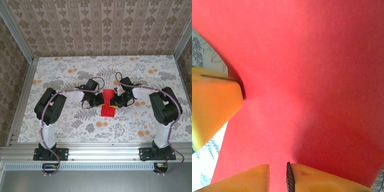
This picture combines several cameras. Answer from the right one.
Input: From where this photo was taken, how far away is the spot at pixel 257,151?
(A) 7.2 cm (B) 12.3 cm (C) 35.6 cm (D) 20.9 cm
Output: B
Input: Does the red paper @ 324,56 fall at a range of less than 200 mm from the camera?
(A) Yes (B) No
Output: A
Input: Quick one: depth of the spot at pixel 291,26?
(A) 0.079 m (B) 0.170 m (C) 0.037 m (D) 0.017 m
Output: A
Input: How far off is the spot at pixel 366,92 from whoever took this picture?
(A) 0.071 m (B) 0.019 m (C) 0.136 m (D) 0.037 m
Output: A
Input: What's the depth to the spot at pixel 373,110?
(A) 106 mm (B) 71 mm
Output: B
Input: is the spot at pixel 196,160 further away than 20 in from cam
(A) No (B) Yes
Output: A
